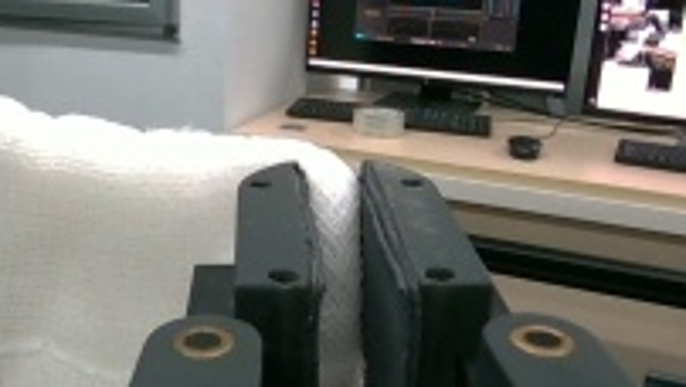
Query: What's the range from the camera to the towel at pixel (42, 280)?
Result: 0.13 m.
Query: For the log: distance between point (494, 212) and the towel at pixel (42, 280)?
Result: 1.24 m.
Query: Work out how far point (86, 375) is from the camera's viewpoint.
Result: 0.13 m.
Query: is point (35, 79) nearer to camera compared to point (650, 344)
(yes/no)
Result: No.
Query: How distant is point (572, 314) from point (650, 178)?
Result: 0.27 m.
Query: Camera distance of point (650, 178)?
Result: 1.34 m.
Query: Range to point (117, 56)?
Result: 1.48 m.
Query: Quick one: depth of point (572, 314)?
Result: 1.38 m.
